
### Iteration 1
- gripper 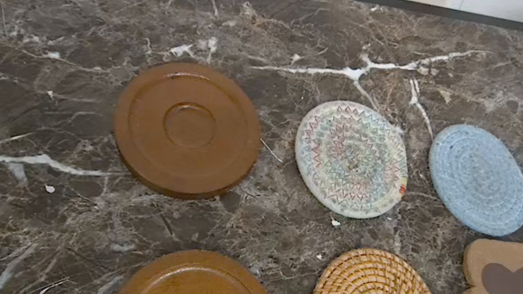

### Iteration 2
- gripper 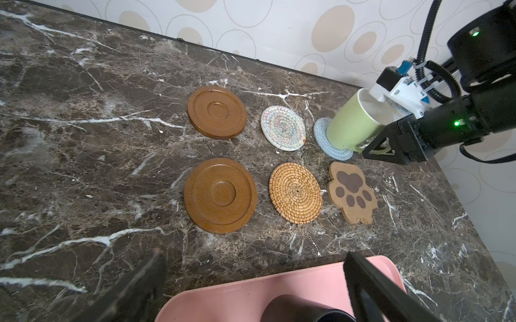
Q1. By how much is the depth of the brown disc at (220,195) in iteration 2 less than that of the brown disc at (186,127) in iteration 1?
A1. 5.6 cm

